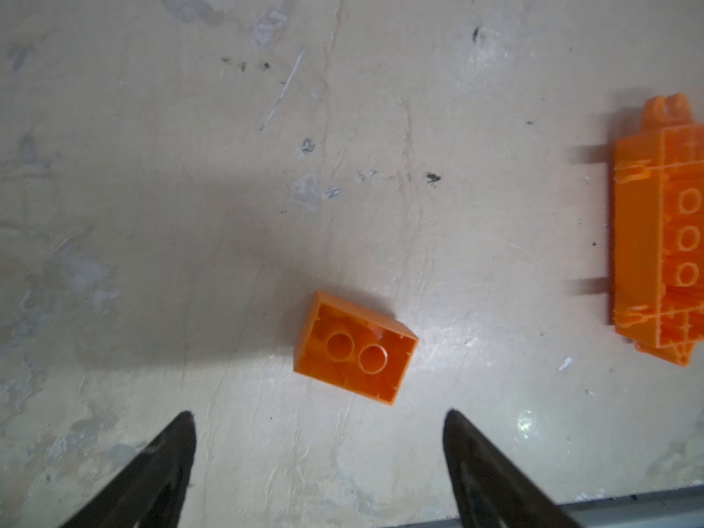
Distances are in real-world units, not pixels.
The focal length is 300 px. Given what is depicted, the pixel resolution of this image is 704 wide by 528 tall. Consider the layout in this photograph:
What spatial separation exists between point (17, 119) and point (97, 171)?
38 millimetres

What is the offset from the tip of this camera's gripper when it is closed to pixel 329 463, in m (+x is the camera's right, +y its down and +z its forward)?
(-0.001, 0.052, 0.067)

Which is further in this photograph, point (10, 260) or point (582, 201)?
point (582, 201)

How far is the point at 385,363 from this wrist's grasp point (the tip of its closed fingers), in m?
0.05

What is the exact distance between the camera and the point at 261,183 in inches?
5.31

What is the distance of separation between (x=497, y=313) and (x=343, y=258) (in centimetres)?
8.8

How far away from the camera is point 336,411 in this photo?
0.16m

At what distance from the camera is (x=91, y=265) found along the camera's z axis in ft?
0.41

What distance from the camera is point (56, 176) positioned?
0.12 metres

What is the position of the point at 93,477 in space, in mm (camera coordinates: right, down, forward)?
(-131, 101, 138)

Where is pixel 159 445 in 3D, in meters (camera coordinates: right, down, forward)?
(-0.050, 0.044, 0.072)

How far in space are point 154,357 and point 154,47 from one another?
13.3cm

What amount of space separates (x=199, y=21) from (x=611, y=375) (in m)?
0.27

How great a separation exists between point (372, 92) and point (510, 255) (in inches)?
4.13

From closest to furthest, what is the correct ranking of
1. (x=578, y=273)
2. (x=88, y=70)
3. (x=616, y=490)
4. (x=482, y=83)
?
(x=88, y=70) < (x=482, y=83) < (x=578, y=273) < (x=616, y=490)

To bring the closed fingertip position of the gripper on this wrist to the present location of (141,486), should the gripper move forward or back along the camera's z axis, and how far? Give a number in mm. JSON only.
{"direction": "back", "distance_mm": 33}

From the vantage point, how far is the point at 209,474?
15.0 cm

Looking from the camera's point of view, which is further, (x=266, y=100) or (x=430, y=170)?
(x=430, y=170)

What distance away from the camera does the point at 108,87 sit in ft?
0.38

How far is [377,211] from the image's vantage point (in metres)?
0.15

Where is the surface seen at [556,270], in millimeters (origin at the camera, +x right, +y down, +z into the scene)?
(107, 3, 172)

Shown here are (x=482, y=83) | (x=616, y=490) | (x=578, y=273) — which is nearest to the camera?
(x=482, y=83)

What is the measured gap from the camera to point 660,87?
169 millimetres

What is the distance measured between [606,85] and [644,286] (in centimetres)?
9.5

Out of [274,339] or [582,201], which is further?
[582,201]

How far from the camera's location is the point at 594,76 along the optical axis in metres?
0.16

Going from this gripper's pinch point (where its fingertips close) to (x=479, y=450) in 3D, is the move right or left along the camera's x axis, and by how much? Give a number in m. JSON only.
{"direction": "right", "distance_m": 0.045}
